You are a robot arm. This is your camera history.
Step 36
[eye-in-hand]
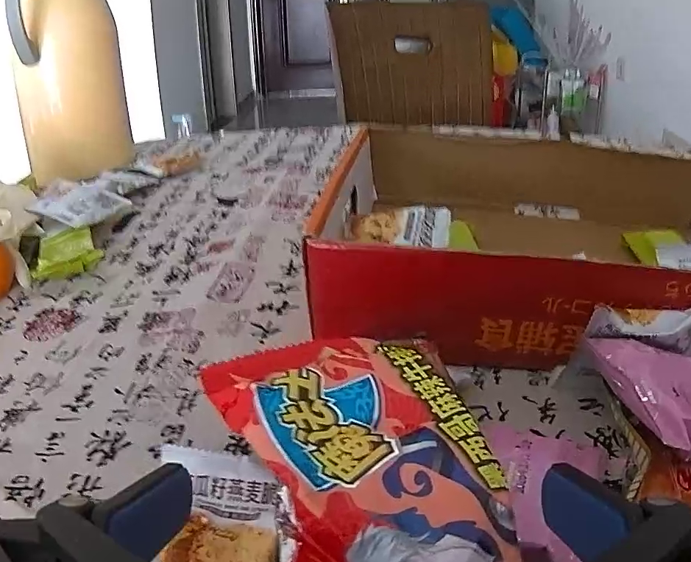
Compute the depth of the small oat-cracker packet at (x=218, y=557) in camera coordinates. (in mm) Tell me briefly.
I'd say 169 mm.
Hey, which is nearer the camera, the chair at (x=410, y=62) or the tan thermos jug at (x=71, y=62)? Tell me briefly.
The tan thermos jug.
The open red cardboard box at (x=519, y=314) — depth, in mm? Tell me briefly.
Depth: 259 mm.
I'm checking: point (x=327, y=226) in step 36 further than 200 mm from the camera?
Yep
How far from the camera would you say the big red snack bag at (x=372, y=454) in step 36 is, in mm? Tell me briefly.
It's about 178 mm away.
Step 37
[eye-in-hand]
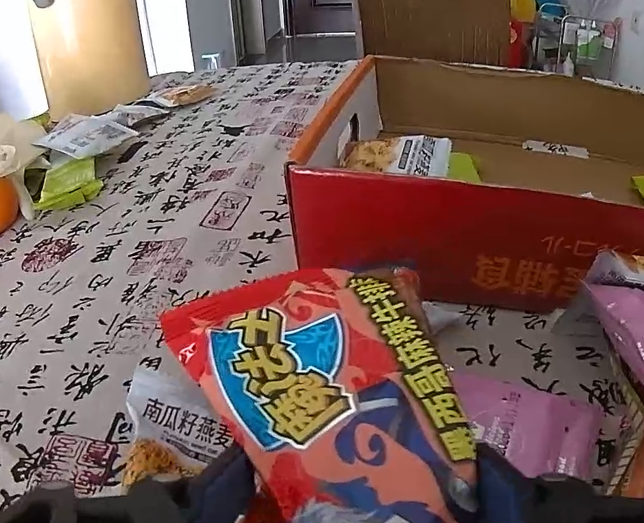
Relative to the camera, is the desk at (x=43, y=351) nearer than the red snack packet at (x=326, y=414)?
Nope
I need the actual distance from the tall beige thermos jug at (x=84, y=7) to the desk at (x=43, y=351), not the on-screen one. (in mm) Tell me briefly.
They're about 449 mm apart.
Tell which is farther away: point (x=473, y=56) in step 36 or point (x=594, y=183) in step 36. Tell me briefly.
I think point (x=473, y=56) in step 36.
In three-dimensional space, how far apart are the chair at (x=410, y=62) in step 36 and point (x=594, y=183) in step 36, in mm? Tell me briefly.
Looks like 845 mm.
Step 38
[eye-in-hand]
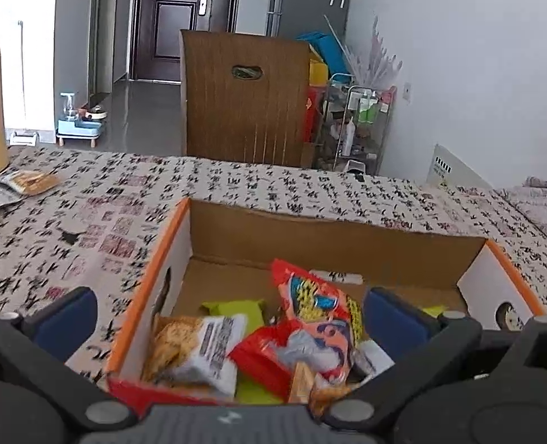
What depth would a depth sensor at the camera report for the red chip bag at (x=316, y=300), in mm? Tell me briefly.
Around 352 mm.
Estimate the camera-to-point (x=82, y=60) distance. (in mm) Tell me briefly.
2845 mm from the camera.
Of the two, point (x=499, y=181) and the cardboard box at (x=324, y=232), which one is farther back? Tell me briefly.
Point (x=499, y=181), I'd say.
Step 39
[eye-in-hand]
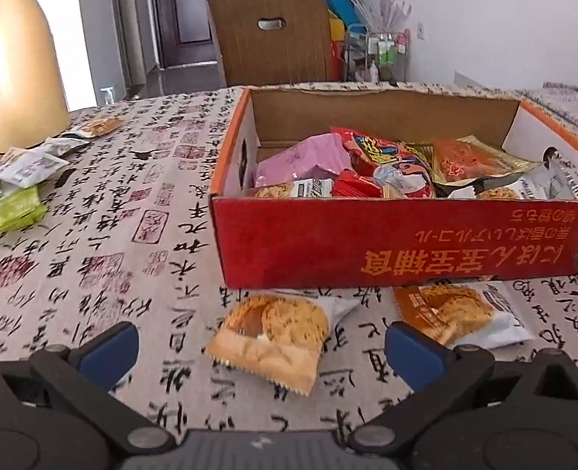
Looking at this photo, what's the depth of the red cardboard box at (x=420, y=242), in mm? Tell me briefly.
221 mm or so.
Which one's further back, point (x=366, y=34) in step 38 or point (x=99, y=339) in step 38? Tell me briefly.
Point (x=366, y=34) in step 38 lies farther out.
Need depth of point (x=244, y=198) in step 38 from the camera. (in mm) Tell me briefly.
565 mm from the camera.
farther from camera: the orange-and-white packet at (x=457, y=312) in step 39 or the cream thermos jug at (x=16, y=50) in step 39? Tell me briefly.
The more distant is the cream thermos jug.
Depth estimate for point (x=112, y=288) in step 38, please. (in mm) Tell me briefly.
It's 362 mm away.
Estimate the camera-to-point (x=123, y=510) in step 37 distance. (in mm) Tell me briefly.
About 81 mm from the camera.
